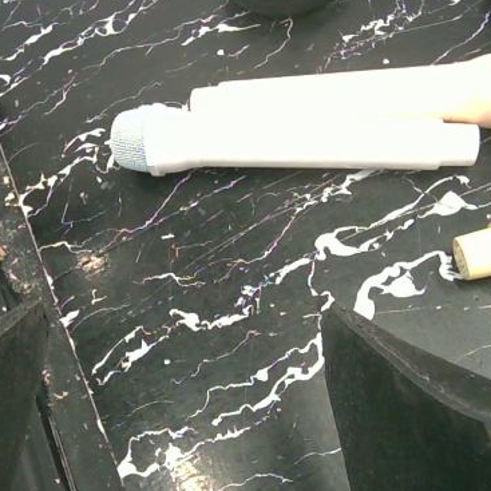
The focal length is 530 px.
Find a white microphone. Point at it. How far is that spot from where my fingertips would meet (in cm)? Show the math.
Where the fingertips would meet: pixel (181, 316), depth ≈ 14.9 cm
White microphone: pixel (157, 139), depth ≈ 34.6 cm
Forward = object depth − fingertip depth = 34.6 − 14.9 = 19.7 cm
Right of the fingertips ≈ -1.8 cm
Down from the fingertips ≈ -9.0 cm
Total distance = √(forward² + right² + down²) = √(19.7² + (-1.8)² + (-9.0)²) = 21.7 cm
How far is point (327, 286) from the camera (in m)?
0.321
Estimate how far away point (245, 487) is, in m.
0.287
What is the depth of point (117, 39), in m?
0.456
